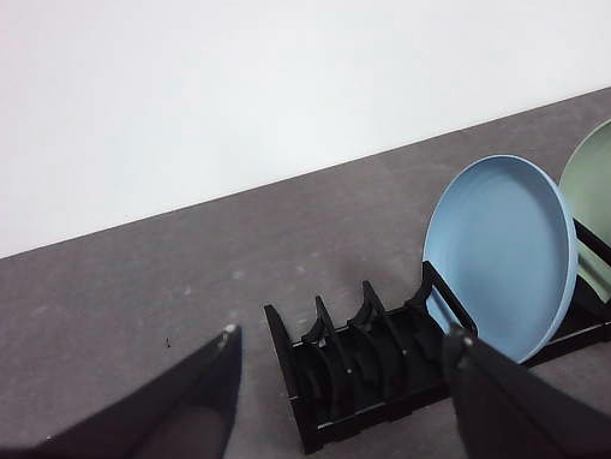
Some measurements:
- Depth to the surface at (502, 84), please. Answer in a sentence.
- From the look of it, the surface at (502, 84) is 906 mm from the camera.
- Can you tell how far the surface at (123, 177) is from the camera? Answer in a sentence.
- The range from the camera to the surface at (123, 177) is 821 mm.
- How far back from the lens is the surface at (3, 70)? Answer in a sentence.
- The surface at (3, 70) lies at roughly 709 mm from the camera.
